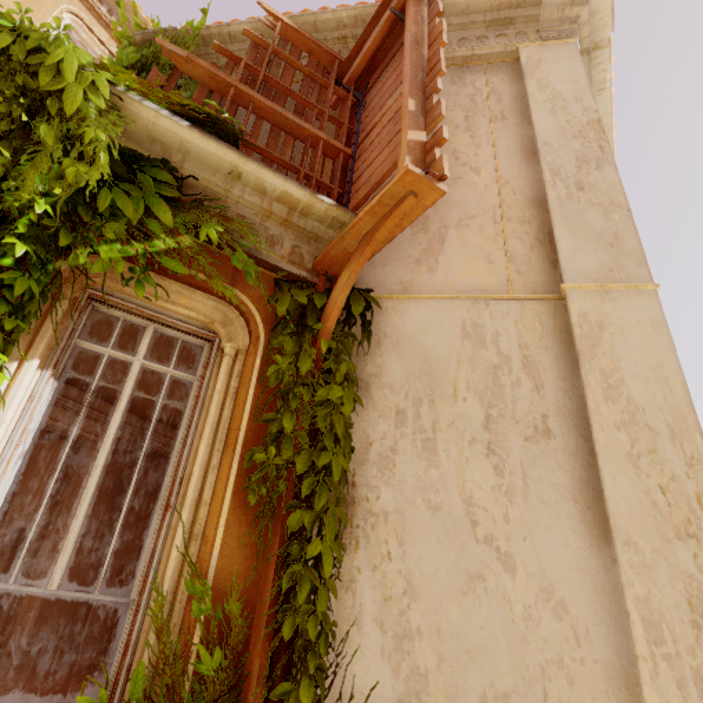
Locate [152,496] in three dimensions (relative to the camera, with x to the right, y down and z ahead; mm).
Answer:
(-3781, 2717, 8298)

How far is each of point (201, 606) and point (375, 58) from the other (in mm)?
5979

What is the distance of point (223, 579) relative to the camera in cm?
295

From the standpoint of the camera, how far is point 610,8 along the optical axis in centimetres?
567

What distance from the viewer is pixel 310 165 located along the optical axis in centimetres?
473

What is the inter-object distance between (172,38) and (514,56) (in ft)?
16.0

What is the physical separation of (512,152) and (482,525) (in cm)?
396

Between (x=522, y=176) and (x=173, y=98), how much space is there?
11.6ft

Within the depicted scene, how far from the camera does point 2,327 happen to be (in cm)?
263

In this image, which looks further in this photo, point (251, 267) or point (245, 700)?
point (251, 267)

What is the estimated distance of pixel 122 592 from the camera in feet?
24.7

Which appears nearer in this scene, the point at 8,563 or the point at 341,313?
the point at 341,313

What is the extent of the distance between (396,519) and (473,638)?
31.8 inches

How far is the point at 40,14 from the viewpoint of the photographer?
788cm

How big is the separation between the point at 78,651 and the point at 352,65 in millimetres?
9322

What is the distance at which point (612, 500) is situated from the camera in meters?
3.05

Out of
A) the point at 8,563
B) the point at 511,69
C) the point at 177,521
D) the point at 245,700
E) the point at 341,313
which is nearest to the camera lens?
the point at 245,700

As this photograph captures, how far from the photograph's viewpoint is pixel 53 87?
2773 millimetres

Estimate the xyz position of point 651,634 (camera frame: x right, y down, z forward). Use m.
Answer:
(1.67, 1.58, 2.71)

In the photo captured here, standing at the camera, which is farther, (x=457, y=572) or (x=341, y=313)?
(x=341, y=313)

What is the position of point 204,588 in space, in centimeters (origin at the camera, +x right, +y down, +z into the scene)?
(-95, 150, 284)

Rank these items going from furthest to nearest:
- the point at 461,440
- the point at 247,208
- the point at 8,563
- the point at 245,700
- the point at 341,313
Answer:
the point at 8,563, the point at 341,313, the point at 247,208, the point at 461,440, the point at 245,700

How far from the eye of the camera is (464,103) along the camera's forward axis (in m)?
5.51
